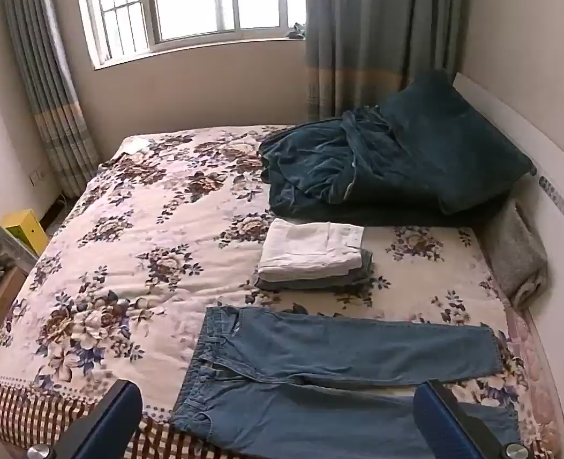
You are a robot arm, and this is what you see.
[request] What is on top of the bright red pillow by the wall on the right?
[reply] The pillow there is dark teal, not bright red, and nothing is resting on top of it.
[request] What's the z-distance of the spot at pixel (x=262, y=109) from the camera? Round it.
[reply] 7 ft
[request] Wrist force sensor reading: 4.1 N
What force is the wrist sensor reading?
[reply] 4.1 N
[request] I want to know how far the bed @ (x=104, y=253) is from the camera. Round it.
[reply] 3 ft
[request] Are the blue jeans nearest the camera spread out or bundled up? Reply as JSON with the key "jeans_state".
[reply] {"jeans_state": "spread out"}
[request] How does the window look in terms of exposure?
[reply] The window is very bright and overexposed, so little can be seen outside.
